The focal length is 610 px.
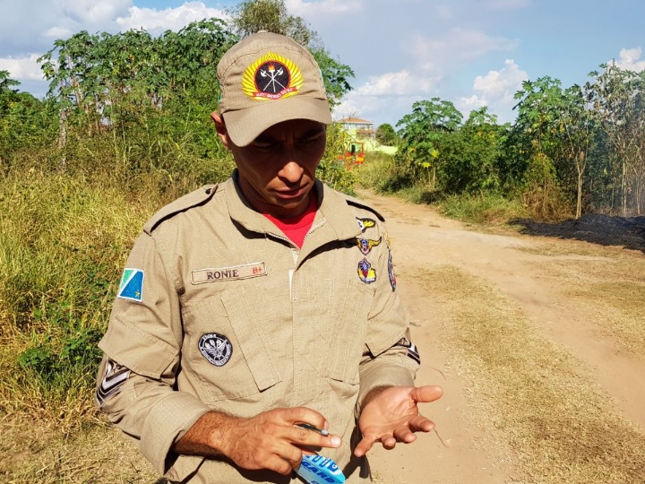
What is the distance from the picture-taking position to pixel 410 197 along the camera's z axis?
16.8 metres

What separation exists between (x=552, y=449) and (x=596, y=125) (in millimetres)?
10063

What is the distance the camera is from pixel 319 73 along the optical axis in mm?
1521

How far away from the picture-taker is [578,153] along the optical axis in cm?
1250

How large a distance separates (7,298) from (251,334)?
3642 millimetres

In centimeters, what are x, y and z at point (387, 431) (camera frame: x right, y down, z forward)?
(15, 44, 139)

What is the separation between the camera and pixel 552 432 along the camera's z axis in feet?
12.8

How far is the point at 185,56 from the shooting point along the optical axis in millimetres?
13426

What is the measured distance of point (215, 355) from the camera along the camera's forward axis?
4.57 feet

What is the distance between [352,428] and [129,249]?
13.4 ft

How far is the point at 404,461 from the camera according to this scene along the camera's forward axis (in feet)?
12.0

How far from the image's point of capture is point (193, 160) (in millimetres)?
7725

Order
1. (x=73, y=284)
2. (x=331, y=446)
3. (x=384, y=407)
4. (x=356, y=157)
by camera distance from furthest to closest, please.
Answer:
1. (x=356, y=157)
2. (x=73, y=284)
3. (x=384, y=407)
4. (x=331, y=446)

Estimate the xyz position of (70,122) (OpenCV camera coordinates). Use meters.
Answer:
(-3.36, -1.60, 8.28)

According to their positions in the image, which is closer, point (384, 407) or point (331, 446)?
point (331, 446)

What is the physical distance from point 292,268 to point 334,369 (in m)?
0.26

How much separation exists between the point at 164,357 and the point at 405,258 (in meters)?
7.52

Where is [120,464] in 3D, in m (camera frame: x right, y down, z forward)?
(-1.11, 1.22, 3.39)

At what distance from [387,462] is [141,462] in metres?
1.41

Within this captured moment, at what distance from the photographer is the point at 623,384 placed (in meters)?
4.57

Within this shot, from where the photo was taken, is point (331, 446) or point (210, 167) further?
point (210, 167)

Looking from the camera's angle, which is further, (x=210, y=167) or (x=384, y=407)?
(x=210, y=167)

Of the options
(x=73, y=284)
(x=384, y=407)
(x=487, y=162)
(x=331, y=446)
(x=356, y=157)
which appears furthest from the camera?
(x=487, y=162)
